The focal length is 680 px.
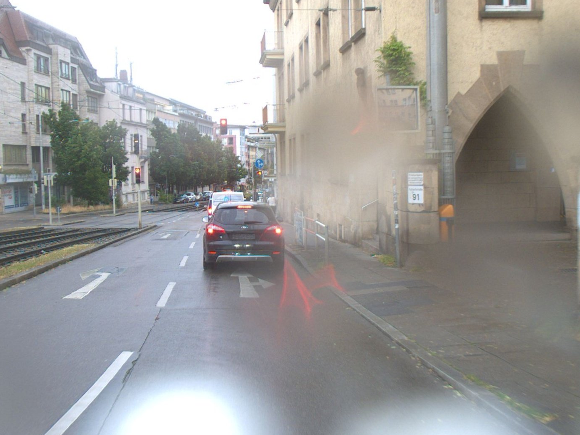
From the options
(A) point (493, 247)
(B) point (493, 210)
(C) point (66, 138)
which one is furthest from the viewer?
(C) point (66, 138)

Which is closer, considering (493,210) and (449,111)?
(449,111)

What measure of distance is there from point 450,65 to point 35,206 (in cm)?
5438

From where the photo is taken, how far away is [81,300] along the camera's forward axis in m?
10.8

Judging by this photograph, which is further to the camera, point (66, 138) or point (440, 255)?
point (66, 138)

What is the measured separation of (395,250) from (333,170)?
835 centimetres

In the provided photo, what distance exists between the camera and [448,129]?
569 inches

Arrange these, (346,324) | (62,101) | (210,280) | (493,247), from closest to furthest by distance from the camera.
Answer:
1. (346,324)
2. (210,280)
3. (493,247)
4. (62,101)

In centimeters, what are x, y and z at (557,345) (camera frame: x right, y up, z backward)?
(271, -124, -698)

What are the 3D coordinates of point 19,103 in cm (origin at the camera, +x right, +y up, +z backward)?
(-2779, 1113, -6914)

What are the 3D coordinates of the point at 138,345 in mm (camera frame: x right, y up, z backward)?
(-1657, -1336, -7434)

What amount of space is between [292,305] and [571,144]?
356 inches

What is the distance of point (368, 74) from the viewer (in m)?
17.4

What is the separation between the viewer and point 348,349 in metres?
7.51

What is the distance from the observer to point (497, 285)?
38.4ft

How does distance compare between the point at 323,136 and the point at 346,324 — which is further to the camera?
the point at 323,136

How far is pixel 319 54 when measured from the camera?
84.6 feet

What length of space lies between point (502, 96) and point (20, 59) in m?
64.0

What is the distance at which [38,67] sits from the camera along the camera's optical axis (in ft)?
248

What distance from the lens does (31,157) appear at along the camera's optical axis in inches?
2831

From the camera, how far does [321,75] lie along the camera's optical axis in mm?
24799

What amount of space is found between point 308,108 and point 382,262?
14.5 meters

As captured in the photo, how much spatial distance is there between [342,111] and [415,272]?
8.62 meters
